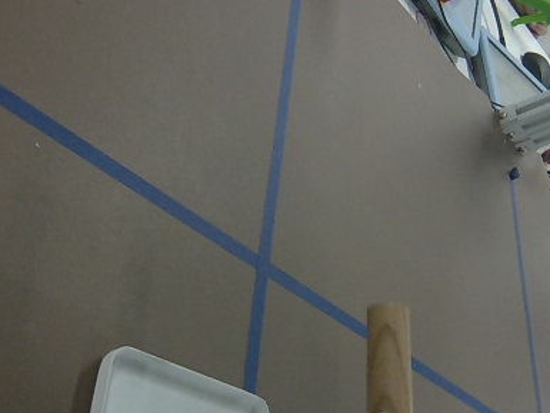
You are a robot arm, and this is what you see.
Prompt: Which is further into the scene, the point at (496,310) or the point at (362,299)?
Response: point at (496,310)

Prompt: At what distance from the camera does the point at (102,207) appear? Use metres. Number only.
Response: 0.330

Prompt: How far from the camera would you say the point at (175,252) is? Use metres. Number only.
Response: 0.359

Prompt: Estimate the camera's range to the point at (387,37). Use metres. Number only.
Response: 0.678

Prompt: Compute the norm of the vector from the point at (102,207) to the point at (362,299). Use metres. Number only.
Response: 0.227

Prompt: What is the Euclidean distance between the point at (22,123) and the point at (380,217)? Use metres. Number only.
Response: 0.319

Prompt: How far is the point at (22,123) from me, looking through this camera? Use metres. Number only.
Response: 0.309

